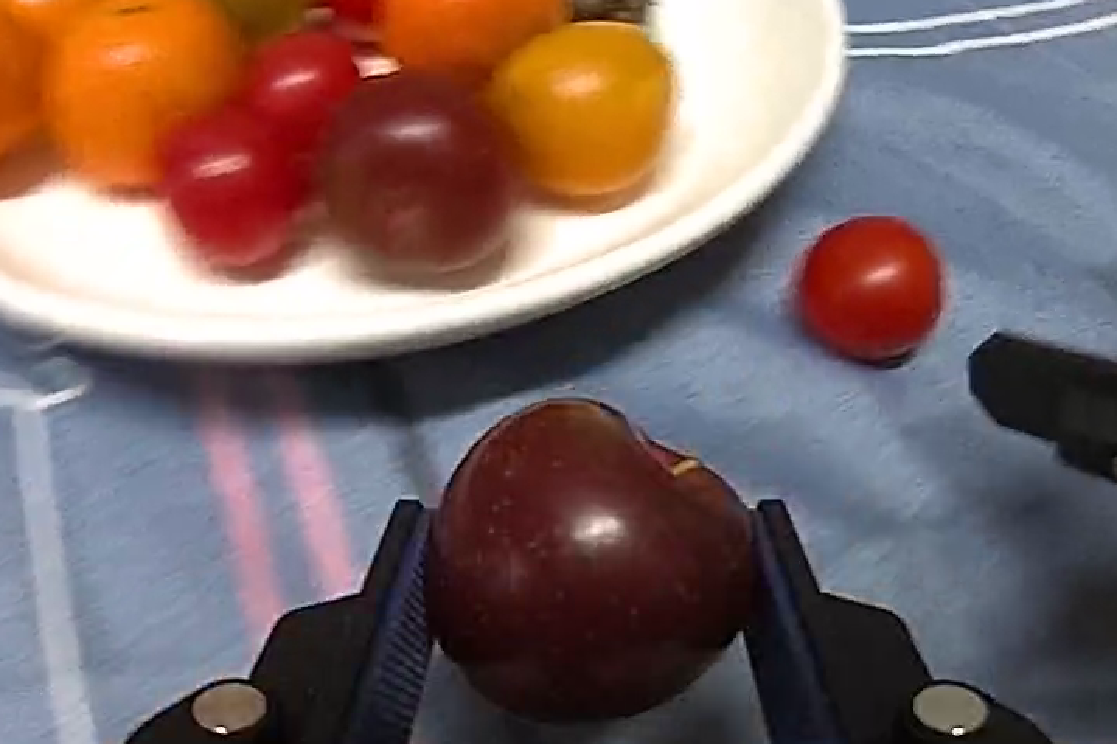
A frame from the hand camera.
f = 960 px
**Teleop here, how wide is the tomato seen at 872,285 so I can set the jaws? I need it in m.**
~0.030 metres

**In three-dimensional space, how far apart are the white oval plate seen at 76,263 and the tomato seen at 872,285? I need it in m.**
~0.163 metres

